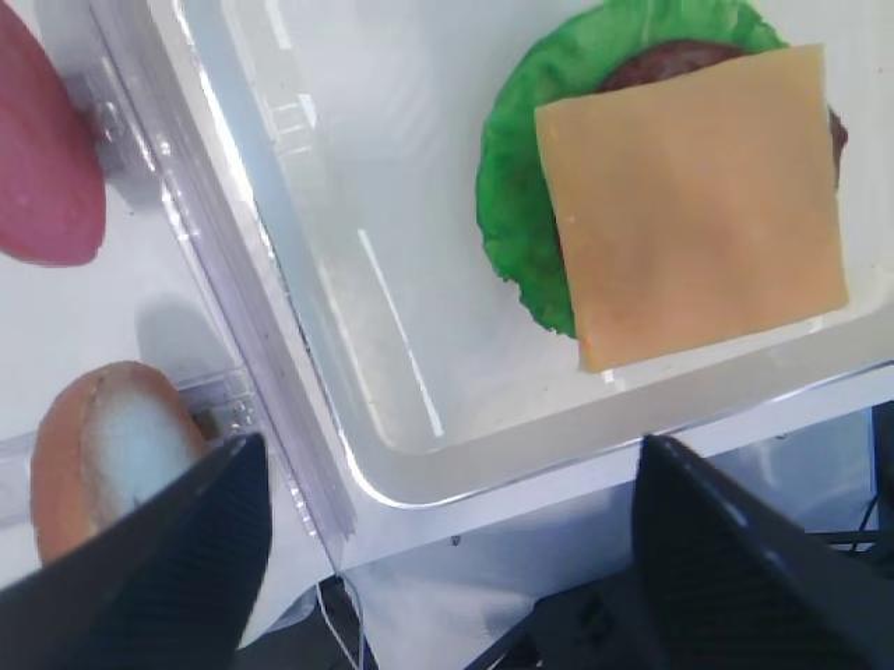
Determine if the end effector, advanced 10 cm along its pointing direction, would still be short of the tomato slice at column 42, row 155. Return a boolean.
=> False
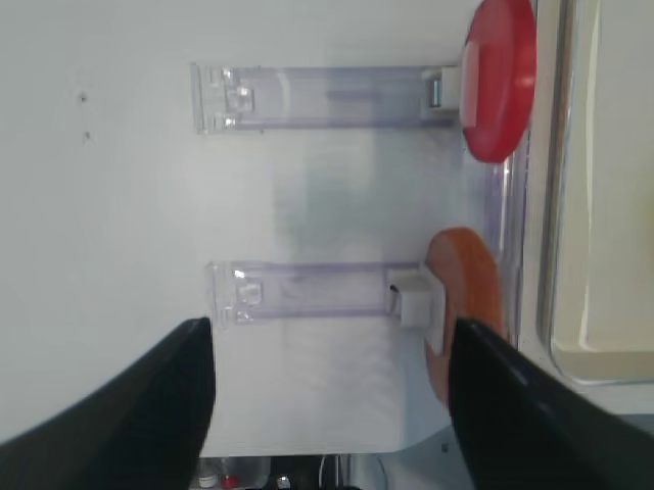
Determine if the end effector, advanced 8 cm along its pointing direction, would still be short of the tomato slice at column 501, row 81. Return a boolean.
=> True
